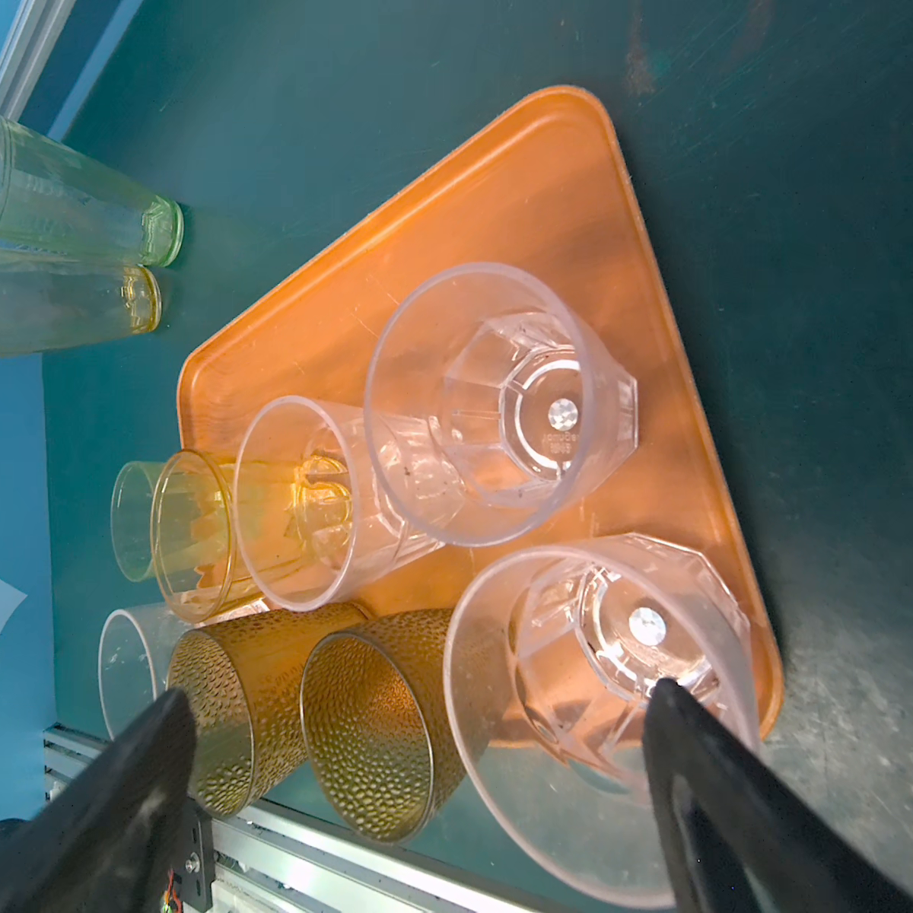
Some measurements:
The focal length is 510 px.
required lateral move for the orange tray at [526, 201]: right
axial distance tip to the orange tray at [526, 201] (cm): 21
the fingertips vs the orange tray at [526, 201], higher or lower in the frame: lower
